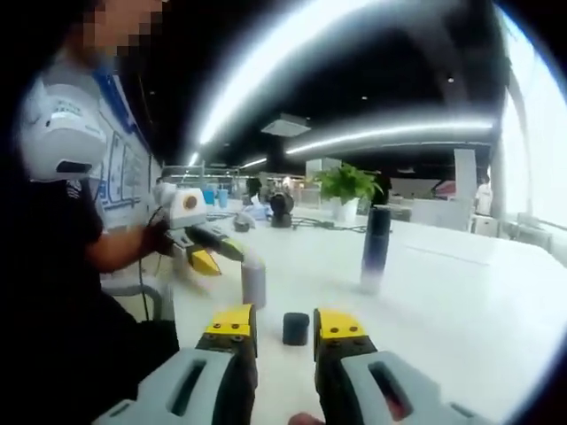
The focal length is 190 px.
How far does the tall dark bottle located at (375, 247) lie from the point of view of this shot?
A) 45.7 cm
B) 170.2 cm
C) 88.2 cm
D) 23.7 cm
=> D) 23.7 cm
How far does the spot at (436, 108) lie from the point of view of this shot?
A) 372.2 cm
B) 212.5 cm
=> B) 212.5 cm
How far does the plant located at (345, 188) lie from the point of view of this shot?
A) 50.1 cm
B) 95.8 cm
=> B) 95.8 cm
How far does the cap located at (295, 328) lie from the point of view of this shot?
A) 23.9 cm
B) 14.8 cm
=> B) 14.8 cm
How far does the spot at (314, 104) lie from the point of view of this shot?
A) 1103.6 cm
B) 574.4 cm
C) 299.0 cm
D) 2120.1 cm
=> C) 299.0 cm
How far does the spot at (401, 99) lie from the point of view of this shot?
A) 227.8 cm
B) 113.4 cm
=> A) 227.8 cm
